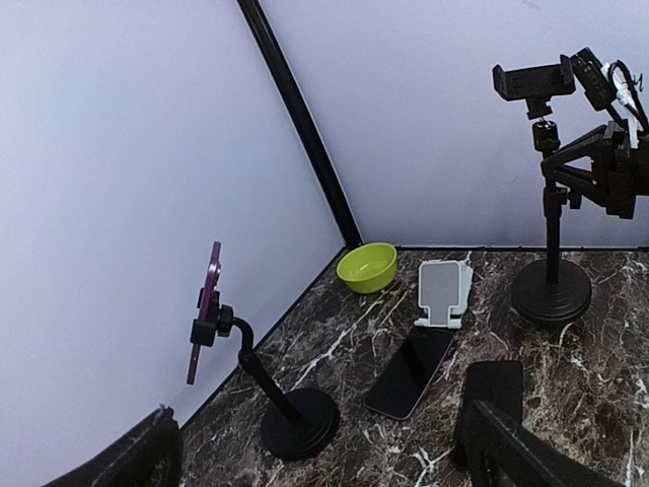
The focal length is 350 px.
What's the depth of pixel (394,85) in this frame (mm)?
Approximately 583 millimeters.
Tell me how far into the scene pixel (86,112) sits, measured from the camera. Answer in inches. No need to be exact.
16 inches from the camera.
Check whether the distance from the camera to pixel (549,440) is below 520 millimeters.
Yes.
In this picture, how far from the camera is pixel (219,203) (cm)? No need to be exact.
Approximately 60 centimeters.
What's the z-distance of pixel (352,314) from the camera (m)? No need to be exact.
Approximately 0.59 meters.
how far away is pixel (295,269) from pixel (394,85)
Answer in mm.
About 418 millimeters, straight-line.
